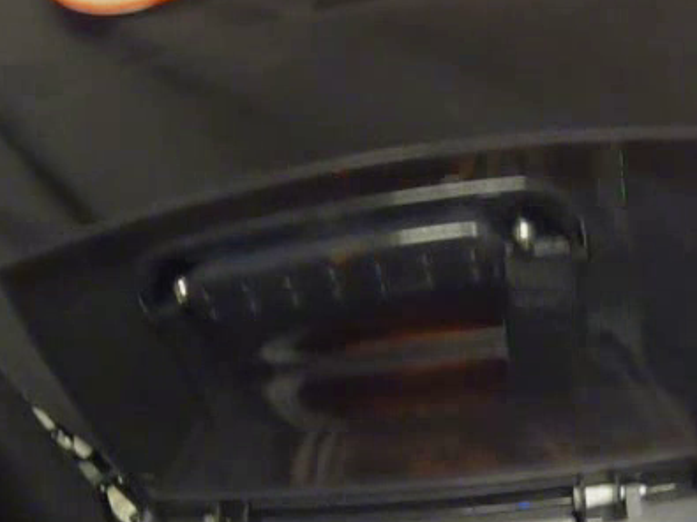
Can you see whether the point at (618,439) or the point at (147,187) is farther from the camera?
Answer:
the point at (147,187)
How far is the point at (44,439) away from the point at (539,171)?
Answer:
75.4 cm
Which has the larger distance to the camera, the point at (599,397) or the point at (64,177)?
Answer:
the point at (64,177)
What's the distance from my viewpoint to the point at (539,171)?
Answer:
19.8 cm
